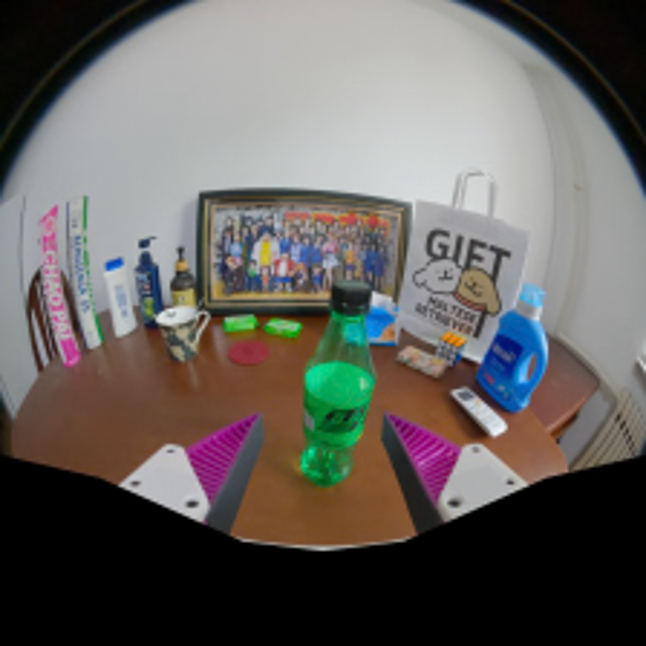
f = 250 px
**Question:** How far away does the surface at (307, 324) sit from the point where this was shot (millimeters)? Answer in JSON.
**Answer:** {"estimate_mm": 672}

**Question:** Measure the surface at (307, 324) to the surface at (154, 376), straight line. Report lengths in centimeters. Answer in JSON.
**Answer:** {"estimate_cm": 40.6}

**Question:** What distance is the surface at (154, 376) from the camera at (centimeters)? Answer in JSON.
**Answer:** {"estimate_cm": 41.4}

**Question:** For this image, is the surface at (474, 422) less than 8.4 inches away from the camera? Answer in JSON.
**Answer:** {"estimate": false}

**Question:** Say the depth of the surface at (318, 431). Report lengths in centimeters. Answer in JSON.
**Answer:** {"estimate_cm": 21.6}

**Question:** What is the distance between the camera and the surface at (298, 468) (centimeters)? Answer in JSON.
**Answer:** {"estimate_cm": 28.9}

